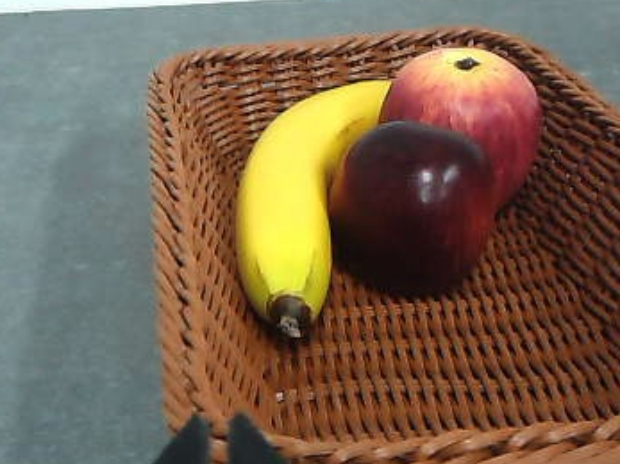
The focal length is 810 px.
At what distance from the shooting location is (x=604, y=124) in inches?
13.76

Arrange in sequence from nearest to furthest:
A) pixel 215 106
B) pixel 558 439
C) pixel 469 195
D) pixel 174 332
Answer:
pixel 558 439 < pixel 174 332 < pixel 469 195 < pixel 215 106

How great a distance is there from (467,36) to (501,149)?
0.380ft

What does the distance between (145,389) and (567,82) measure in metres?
0.23

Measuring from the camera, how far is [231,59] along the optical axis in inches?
16.60

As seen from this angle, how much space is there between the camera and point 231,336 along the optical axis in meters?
0.27

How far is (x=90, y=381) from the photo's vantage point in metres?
0.30

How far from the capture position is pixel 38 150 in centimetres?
46.4

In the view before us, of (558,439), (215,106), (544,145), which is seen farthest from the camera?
(215,106)

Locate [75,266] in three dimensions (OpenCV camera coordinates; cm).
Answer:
(-10.7, 1.6, 36.2)

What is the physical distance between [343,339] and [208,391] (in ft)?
0.36

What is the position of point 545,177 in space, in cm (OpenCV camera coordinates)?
(10.4, -2.4, 37.5)

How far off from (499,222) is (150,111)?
0.17 meters

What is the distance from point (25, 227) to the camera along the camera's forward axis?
39.1 centimetres

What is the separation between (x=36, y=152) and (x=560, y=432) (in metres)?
0.35

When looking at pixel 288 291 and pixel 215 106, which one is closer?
pixel 288 291

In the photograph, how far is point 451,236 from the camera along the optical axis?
1.001ft

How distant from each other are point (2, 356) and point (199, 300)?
0.11 meters

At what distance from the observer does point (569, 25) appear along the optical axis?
25.70 inches

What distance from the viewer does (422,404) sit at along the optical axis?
28.2 cm

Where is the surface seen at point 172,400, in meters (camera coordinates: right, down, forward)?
(-0.035, 0.043, 0.202)

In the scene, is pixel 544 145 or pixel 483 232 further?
pixel 544 145

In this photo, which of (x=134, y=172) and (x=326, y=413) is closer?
(x=326, y=413)
